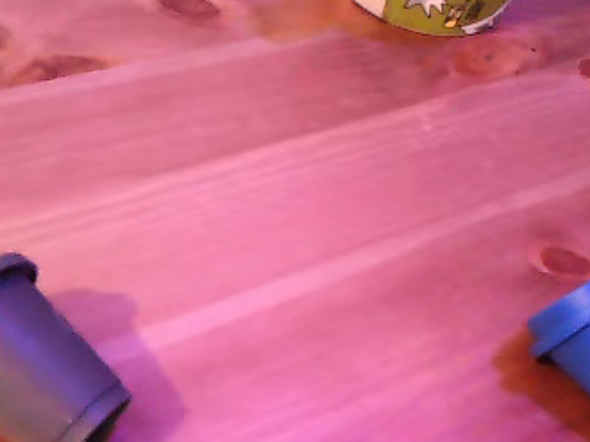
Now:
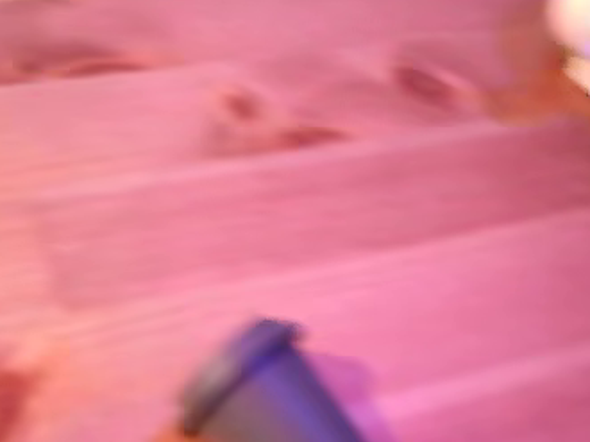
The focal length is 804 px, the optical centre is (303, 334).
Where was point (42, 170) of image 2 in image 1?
out of view
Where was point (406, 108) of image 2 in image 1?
[169, 31]
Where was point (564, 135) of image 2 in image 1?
[333, 49]
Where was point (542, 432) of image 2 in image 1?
[310, 343]
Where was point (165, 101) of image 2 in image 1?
out of view
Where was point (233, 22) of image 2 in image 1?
out of view
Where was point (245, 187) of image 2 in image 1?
out of view
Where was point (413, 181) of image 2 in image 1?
[177, 105]
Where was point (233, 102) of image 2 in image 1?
out of view
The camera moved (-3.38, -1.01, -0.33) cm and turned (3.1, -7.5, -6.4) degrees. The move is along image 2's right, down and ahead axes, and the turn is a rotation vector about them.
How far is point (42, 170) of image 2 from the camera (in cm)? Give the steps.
In image 1: out of view, so can't triangulate
Depth ≈ 23.7 cm
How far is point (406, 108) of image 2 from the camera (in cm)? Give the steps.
In image 1: (169, 31)
Lens distortion: small
Without the rotation = (169, 31) rotated by (-3.1, 7.5, 6.4) degrees = (308, 76)
Shift in x = 308 - 406 = -98 px
Pixels from centre = 308 - 303 = 5 px
Depth = (focal length · move right - pixels from centre · move ahead) / shift = (804 · (-3.38) - 5 · (-0.33)) / (-98) = (-2717.52 - (-1.65)) / (-98) = -2715.87 / (-98) = 27.7 cm
